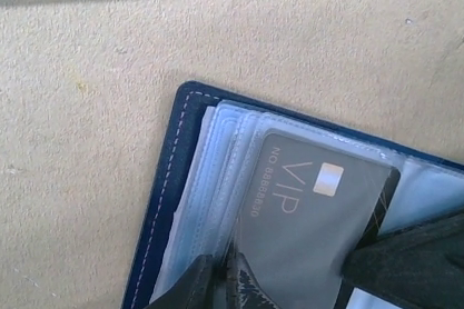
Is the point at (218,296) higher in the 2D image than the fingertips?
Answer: No.
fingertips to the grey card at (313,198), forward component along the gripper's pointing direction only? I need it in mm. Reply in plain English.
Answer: Approx. 23 millimetres.
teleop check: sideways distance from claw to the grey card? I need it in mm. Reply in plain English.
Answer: From here, 34 millimetres to the right.
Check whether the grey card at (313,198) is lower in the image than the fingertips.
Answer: No.
